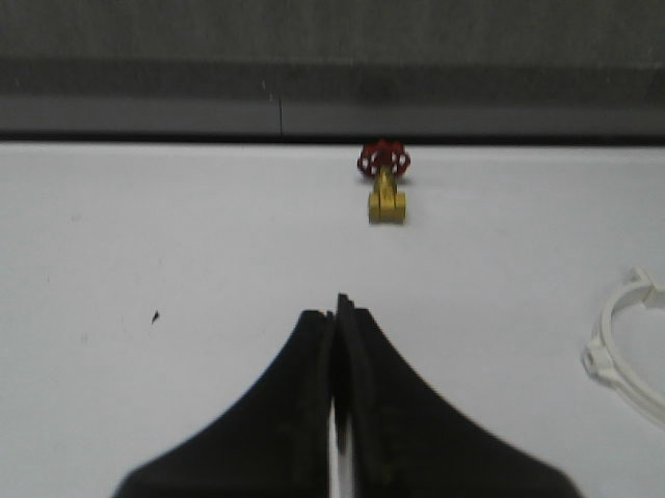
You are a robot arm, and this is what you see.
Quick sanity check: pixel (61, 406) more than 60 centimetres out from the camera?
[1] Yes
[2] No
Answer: 2
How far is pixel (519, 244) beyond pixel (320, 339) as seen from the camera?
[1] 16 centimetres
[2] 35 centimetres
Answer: 2
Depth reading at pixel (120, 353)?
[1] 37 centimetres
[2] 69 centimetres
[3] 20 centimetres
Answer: 1
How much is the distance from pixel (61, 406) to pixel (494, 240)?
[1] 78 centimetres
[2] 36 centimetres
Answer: 2
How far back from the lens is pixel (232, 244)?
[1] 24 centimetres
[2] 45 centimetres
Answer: 2
